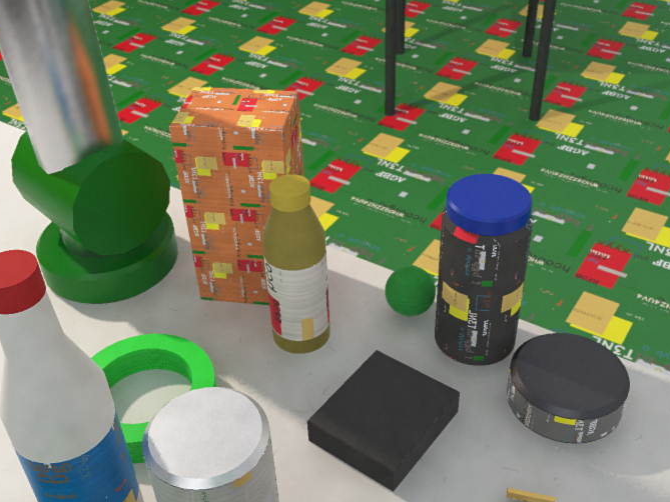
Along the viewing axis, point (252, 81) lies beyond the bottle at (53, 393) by 1.938 m.
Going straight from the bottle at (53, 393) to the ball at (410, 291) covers 0.323 m.
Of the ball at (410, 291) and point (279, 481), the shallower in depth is point (279, 481).
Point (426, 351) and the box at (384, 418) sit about 0.099 m from each other.
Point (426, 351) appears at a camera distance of 0.662 m.
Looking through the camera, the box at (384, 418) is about 0.579 m away.
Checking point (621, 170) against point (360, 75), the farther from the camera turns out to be point (360, 75).
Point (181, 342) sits 0.645 m from the camera.
